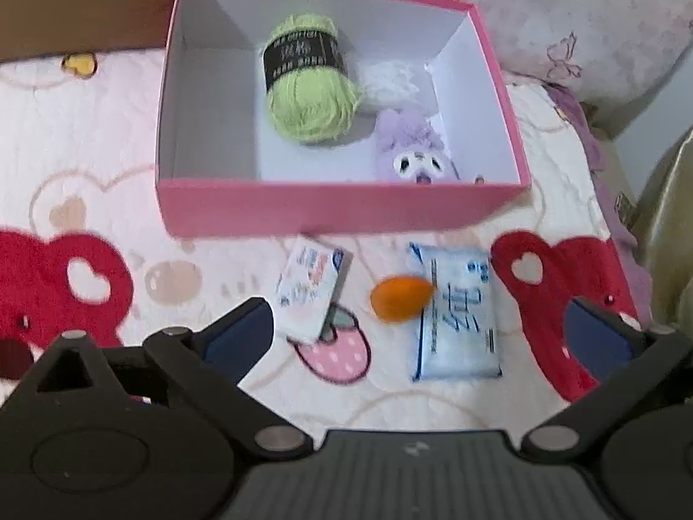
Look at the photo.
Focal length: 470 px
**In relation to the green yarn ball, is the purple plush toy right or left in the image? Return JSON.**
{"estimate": "right"}

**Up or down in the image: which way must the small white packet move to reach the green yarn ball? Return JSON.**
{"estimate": "up"}

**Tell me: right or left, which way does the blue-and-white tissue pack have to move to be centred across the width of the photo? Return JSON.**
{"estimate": "left"}

